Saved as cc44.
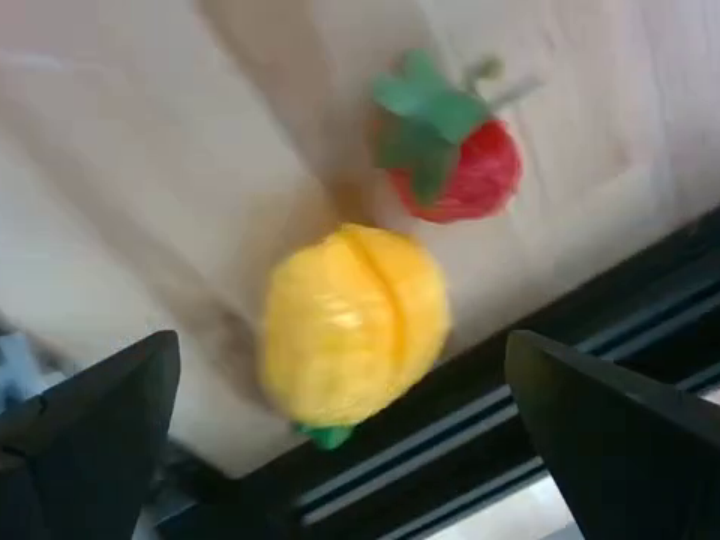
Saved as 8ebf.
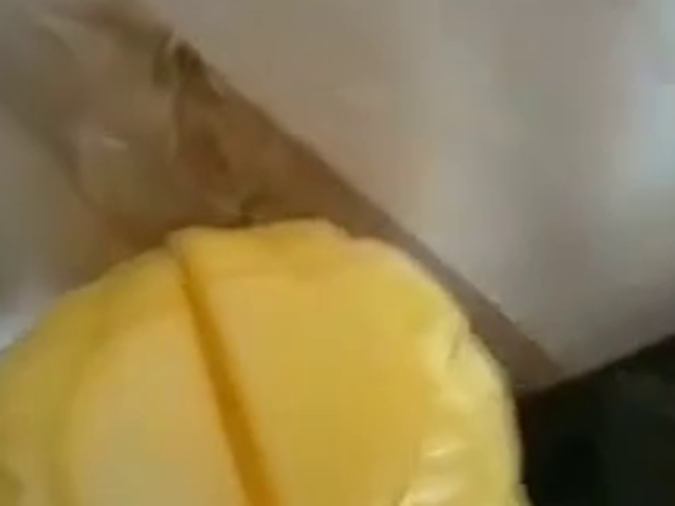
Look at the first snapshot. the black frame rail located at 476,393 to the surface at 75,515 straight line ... 14.0 cm
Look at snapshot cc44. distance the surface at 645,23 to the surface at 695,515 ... 12.0 cm
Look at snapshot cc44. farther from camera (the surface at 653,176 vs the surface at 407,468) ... the surface at 407,468
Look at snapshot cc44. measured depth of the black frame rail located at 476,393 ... 17.7 cm
